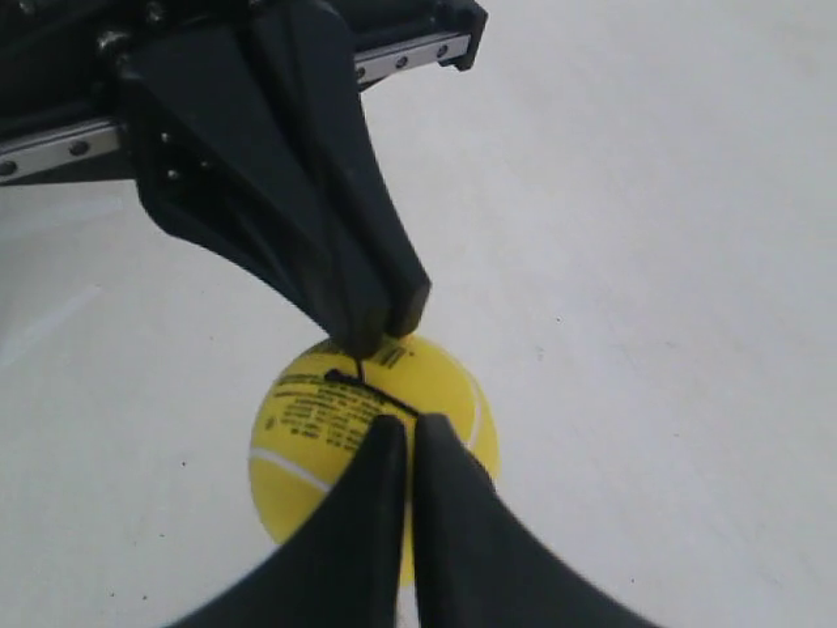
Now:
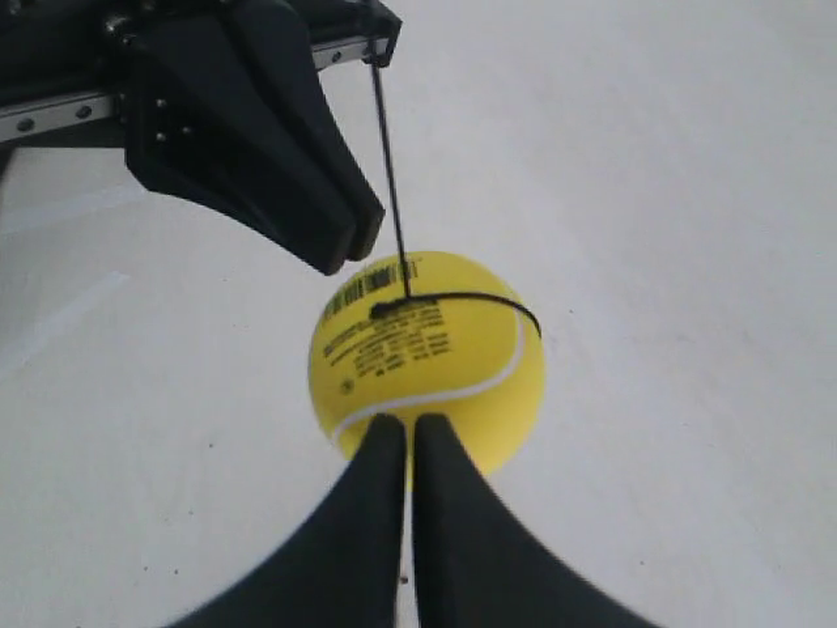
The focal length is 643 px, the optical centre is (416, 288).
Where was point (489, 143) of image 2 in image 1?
[477, 150]
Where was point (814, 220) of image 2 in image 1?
[807, 225]
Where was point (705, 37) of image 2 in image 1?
[695, 43]
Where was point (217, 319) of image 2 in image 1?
[196, 331]
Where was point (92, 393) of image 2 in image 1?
[64, 407]
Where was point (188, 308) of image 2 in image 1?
[166, 319]
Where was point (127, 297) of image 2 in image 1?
[104, 308]
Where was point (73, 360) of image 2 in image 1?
[47, 373]
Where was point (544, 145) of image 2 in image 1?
[532, 152]
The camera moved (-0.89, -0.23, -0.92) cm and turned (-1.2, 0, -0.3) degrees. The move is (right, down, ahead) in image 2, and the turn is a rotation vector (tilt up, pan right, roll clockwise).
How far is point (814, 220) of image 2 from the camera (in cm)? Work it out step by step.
Same point in image 1: (807, 225)
Lens distortion: small
Without the rotation = (807, 225) rotated by (1.2, 0, 0.3) degrees = (808, 213)
Disparity in y = 213 - 220 = -7 px, too small to triangulate
Estimated depth ≈ 38.5 cm
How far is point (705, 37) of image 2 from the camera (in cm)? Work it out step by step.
Same point in image 1: (695, 43)
Lens distortion: small
Without the rotation = (695, 43) rotated by (1.2, 0, 0.3) degrees = (699, 29)
Disparity in y = 29 - 37 = -8 px, too small to triangulate
Estimated depth ≈ 51.0 cm
